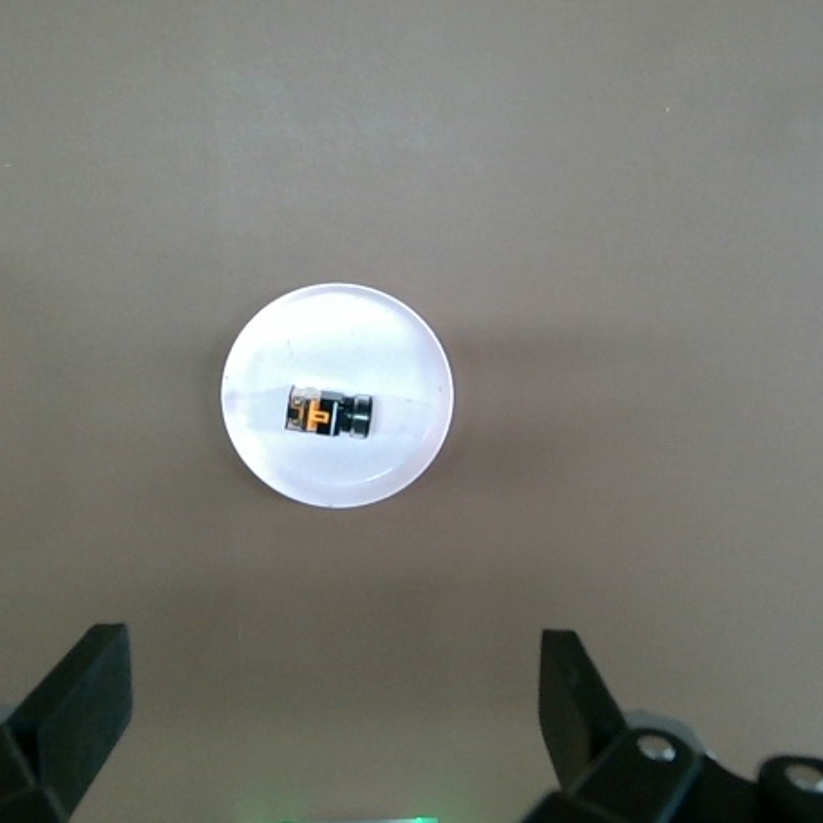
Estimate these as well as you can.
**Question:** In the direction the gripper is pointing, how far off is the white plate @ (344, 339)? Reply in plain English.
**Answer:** That'd be 0.413 metres.

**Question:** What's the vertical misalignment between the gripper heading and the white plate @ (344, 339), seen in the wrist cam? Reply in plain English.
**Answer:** A correction of 0.055 metres up.

